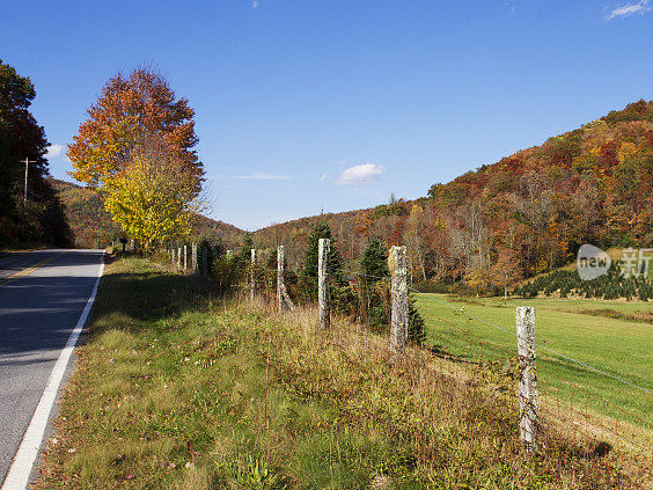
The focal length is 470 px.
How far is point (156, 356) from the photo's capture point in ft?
25.5

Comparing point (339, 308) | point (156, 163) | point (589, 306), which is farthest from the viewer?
point (589, 306)

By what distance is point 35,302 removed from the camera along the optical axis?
526 inches

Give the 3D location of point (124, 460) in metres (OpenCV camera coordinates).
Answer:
(-1.77, 1.91, 4.28)

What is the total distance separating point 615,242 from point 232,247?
60.6 m

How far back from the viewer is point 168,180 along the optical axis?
26.9 m

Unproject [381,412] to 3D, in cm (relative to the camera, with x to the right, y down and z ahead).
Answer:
(58, 176, 482)

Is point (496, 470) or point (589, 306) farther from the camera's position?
point (589, 306)

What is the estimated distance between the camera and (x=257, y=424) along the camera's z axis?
4.84 m

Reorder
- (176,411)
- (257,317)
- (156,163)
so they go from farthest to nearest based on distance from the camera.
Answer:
(156,163) → (257,317) → (176,411)

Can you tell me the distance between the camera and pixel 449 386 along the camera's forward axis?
5402 mm

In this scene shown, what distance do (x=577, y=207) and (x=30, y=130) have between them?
74308 millimetres

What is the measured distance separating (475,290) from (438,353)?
5392cm

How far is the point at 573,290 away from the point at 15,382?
173 ft

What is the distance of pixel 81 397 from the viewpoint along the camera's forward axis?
5868 millimetres

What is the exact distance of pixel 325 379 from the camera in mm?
5981

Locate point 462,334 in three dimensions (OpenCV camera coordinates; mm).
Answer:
(5401, 3539, 18053)

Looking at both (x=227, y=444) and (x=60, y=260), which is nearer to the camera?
(x=227, y=444)

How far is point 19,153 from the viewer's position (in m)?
52.4

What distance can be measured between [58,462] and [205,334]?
464 centimetres

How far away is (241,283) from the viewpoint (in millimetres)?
15432

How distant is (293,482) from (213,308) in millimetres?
8279

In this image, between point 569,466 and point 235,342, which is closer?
point 569,466
